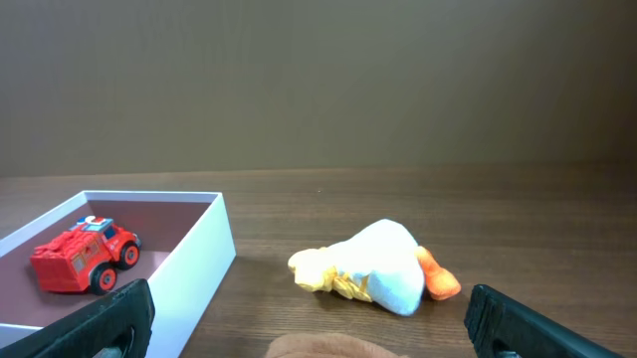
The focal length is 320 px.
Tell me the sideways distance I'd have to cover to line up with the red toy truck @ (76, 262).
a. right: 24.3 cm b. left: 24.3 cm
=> b
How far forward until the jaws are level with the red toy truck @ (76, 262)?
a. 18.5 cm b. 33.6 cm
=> a
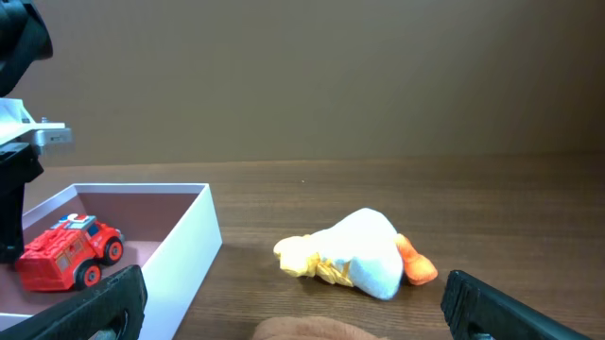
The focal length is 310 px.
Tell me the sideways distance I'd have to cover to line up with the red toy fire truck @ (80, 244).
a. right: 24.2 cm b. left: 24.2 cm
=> b
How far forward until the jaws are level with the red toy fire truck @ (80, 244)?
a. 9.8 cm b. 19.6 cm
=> b
